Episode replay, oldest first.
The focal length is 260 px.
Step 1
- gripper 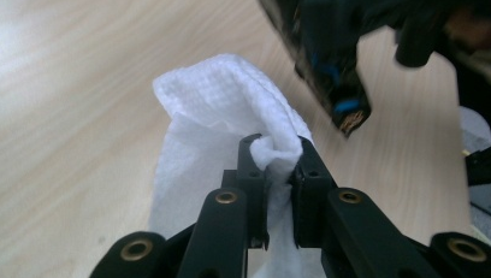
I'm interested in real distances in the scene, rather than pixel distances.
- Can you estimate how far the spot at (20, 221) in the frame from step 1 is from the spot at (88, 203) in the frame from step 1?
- Approximately 3.1 centimetres.
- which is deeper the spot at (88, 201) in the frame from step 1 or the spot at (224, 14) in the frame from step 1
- The spot at (224, 14) in the frame from step 1.
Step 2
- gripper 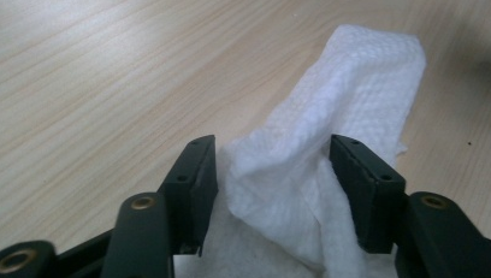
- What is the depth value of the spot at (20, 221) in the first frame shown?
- Approximately 13.6 centimetres.
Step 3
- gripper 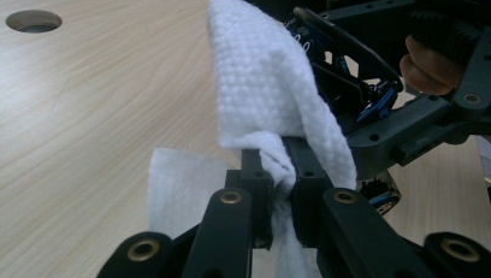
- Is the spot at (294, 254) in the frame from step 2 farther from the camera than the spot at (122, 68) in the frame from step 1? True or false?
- False.
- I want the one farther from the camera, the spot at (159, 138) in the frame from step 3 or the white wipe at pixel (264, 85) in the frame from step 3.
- The spot at (159, 138) in the frame from step 3.
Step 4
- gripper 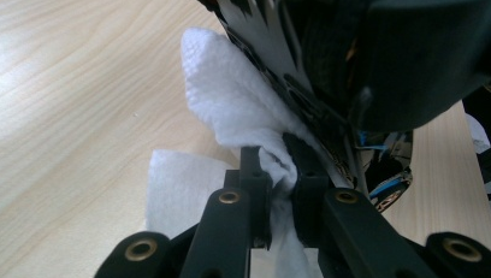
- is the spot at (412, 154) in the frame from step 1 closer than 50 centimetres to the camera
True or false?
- True.
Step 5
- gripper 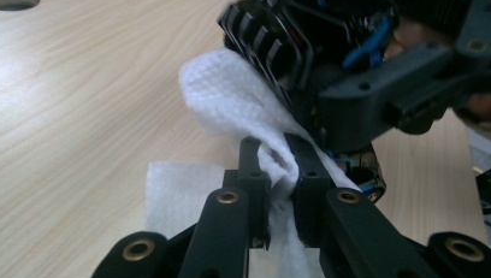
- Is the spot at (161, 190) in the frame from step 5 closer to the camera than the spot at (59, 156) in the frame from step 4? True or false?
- False.
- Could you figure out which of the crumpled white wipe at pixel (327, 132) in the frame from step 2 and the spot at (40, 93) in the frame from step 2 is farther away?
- The spot at (40, 93) in the frame from step 2.
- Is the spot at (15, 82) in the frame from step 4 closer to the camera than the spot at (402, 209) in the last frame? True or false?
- True.
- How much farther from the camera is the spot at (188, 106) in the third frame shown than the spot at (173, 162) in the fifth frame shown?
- 5.9 centimetres.
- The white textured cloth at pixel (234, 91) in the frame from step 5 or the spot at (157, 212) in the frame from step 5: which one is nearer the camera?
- The white textured cloth at pixel (234, 91) in the frame from step 5.
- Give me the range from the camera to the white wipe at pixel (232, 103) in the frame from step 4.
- Approximately 12.1 centimetres.
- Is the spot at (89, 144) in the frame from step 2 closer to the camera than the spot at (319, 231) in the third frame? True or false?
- False.
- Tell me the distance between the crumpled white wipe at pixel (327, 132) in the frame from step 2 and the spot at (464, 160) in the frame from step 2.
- Approximately 7.2 centimetres.
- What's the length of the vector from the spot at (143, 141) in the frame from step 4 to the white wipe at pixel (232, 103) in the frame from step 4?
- Approximately 8.1 centimetres.
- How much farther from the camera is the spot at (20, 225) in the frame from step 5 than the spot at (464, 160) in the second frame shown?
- 3.2 centimetres.
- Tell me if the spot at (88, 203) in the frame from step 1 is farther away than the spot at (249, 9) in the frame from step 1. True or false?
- False.
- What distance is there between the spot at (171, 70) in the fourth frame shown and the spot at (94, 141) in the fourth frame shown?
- Approximately 8.6 centimetres.
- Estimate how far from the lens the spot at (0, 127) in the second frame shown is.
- Approximately 12.0 centimetres.
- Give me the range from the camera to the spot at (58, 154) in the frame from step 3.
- Approximately 19.6 centimetres.
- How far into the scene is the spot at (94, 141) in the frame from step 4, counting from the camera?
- Approximately 16.3 centimetres.
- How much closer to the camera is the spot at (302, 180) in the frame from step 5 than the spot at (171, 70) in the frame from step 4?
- 14.2 centimetres.
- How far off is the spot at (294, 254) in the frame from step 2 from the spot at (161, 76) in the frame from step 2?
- Approximately 10.7 centimetres.
